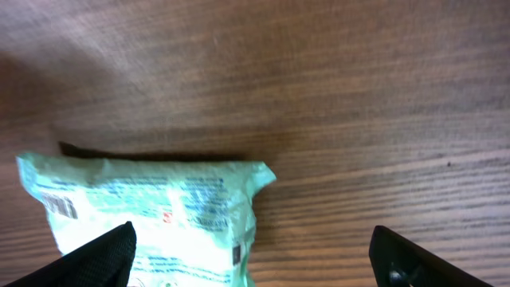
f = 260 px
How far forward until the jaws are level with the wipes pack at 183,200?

Approximately 0.023 meters

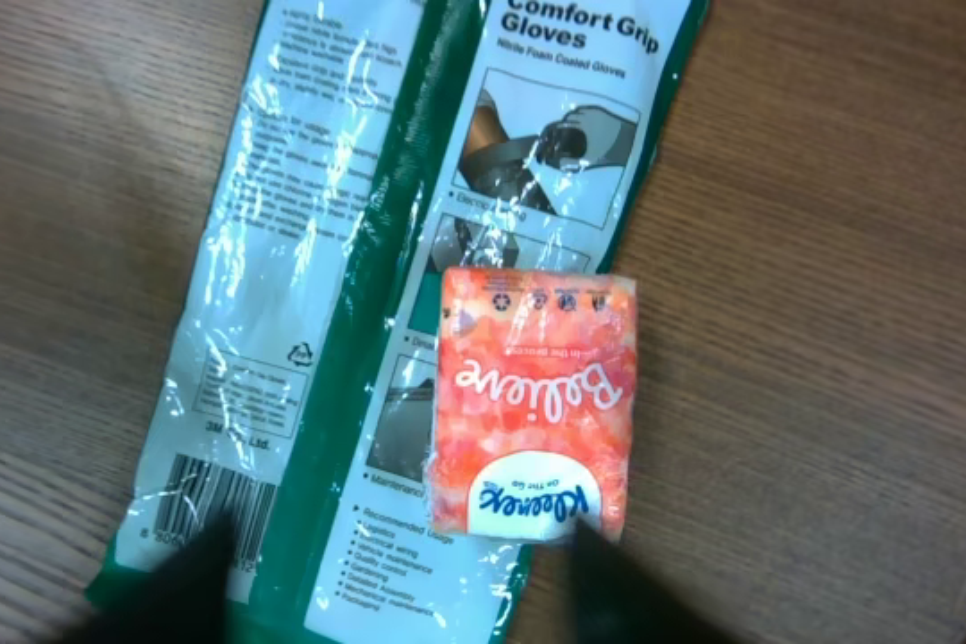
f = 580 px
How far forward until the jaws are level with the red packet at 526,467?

Approximately 0.055 meters

